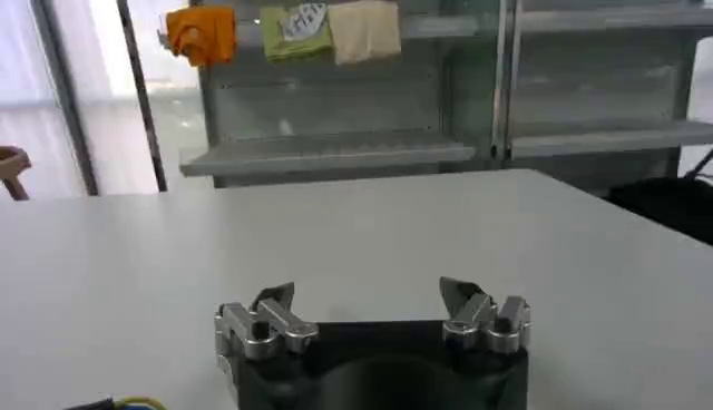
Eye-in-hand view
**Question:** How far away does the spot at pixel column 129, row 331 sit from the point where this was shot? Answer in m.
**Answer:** 0.253

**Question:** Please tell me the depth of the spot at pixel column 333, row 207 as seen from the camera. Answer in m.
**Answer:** 0.484

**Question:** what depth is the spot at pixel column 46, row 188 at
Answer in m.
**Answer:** 1.750

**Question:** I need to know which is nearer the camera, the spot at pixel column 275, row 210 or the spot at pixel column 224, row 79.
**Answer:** spot at pixel column 275, row 210

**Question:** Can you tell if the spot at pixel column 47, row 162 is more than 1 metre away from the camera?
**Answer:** Yes.

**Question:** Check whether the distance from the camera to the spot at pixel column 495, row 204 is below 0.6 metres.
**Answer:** Yes.

